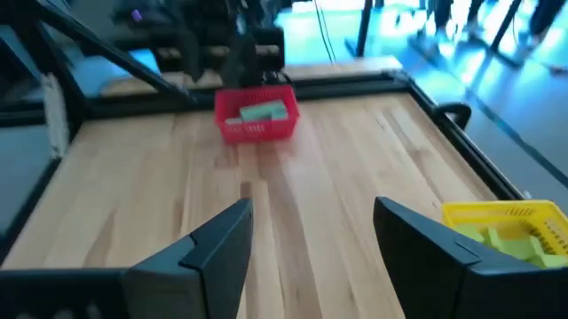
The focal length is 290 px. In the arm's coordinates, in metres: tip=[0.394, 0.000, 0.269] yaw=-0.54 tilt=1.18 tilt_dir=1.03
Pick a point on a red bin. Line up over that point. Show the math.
Red bin: pixel (256, 132)
Spot straight below the gripper: below the picture
Gap right in the picture ~ -0.075 m
Gap up in the picture ~ 0.362 m
Picture right, in the arm's axes = (cos(yaw), sin(yaw)) = (cos(-0.54), sin(-0.54)) = (0.858, -0.514)
Picture up, in the arm's axes = (-sin(yaw), cos(yaw)) = (0.514, 0.858)
Move = gap right * picture right + gap up * picture up = -0.075 * (0.858, -0.514) + 0.362 * (0.514, 0.858) = (0.122, 0.349) m
Goal = tip + move = (0.394, 0.000) + (0.122, 0.349) = (0.516, 0.349) m
Length of the move = sqrt(0.122**2 + 0.349**2) = 0.370 m
Already lined up (within 0.02 m)? 0.370 >= 0.02, so no
